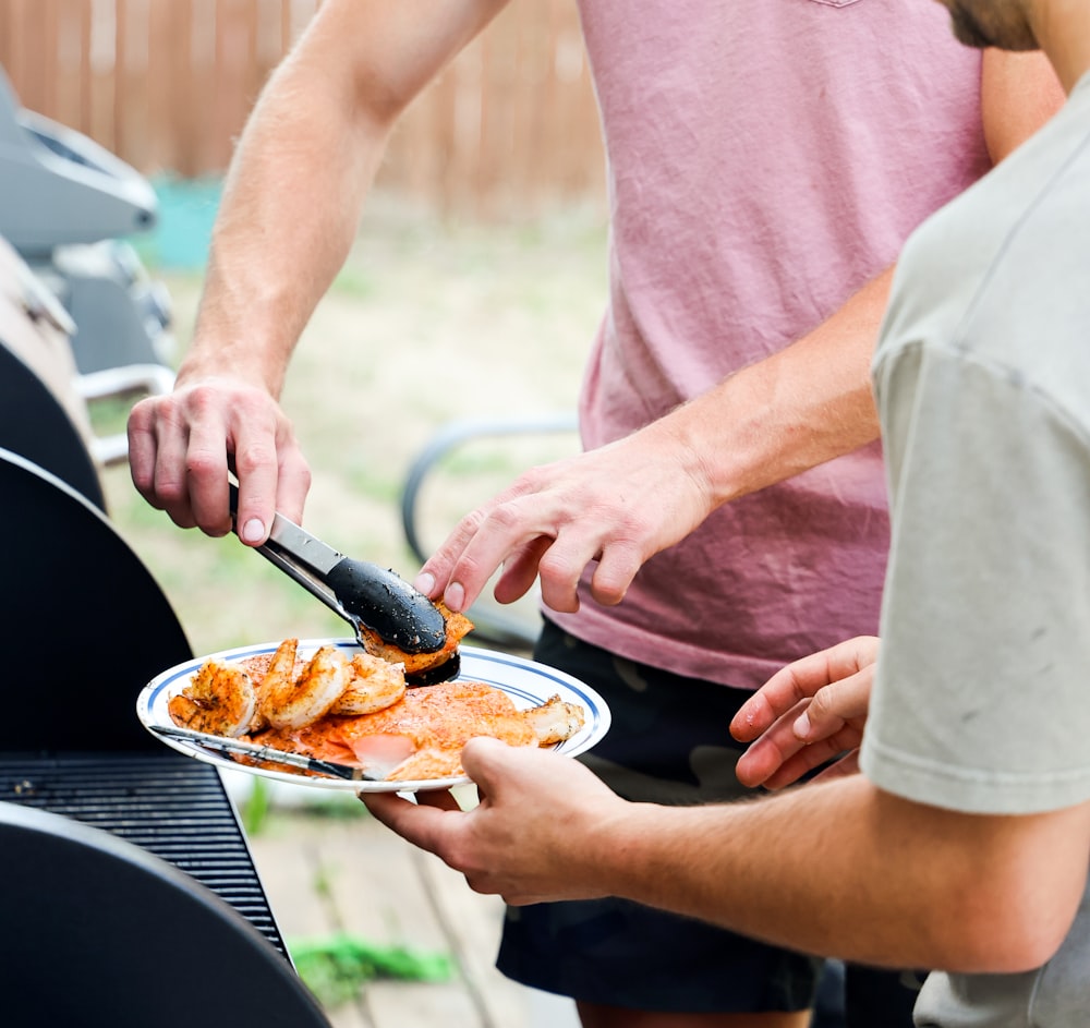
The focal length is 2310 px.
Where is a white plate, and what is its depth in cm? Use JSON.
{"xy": [473, 668], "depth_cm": 141.5}
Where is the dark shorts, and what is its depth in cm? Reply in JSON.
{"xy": [638, 935], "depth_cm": 161.6}
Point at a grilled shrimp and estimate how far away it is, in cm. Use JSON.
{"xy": [302, 687], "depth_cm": 129.7}
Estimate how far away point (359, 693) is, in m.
1.311
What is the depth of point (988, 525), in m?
0.959
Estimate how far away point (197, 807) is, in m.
1.431
